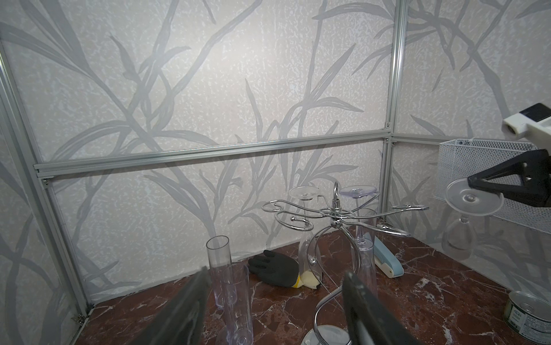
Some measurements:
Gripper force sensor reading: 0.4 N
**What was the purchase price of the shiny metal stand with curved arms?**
The photo cannot show its price.

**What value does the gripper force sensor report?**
0.4 N.

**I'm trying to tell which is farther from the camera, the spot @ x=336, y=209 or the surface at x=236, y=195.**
The surface at x=236, y=195

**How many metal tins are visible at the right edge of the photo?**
One metal tin.

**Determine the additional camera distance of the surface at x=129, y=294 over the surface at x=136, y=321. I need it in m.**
~0.084m

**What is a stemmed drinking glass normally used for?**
It is normally used for serving and drinking beverages such as wine.

